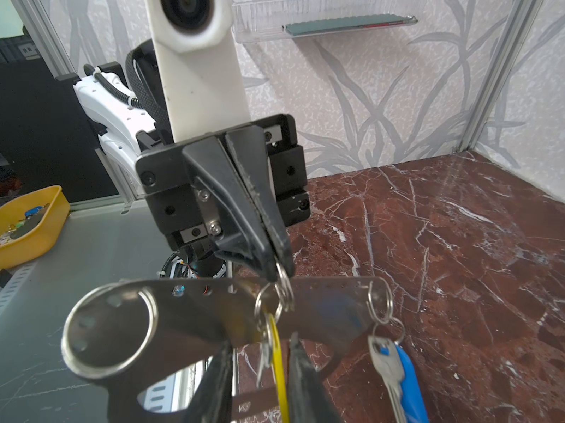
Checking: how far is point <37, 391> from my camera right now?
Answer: 32.1cm
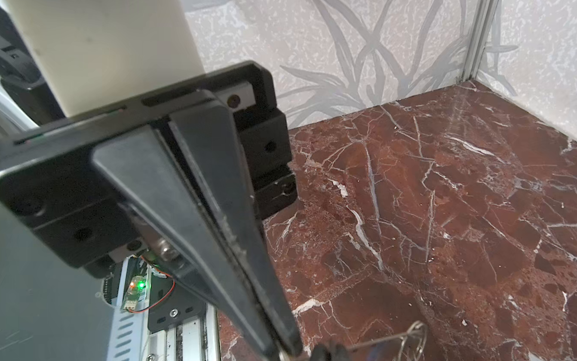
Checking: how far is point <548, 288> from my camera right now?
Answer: 33.2cm
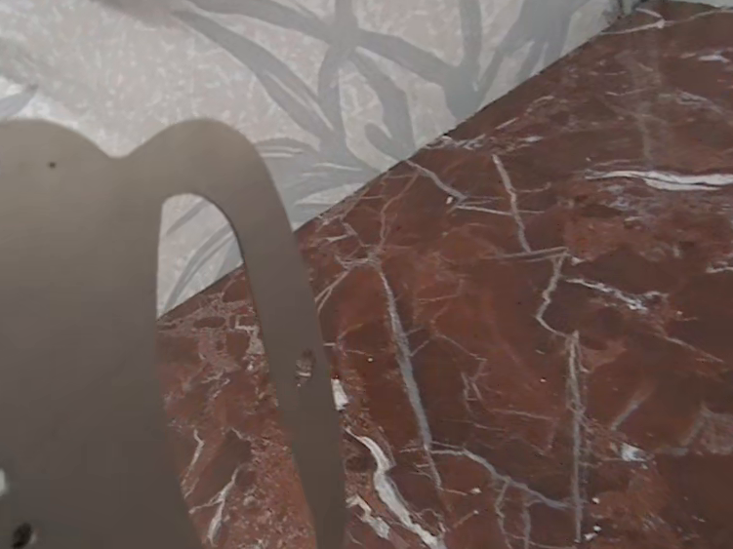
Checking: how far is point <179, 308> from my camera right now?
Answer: 66.6cm
